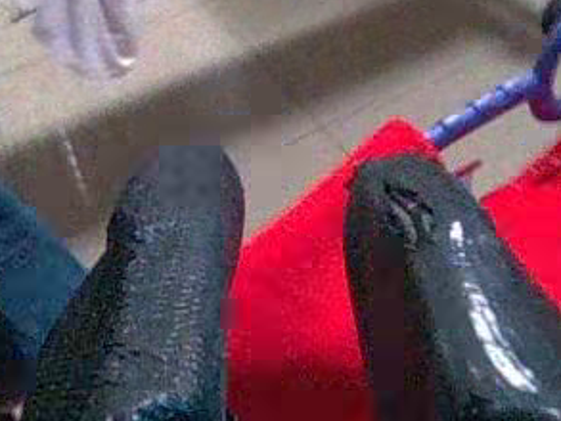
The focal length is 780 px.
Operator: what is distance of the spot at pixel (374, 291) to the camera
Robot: ~79 millimetres
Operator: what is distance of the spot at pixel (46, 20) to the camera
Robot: ~738 millimetres
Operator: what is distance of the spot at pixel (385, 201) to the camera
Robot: ~79 millimetres
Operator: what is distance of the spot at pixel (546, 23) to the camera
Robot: ~207 millimetres
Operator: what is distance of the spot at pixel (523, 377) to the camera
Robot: ~62 millimetres
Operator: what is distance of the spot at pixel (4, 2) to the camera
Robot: ~694 millimetres
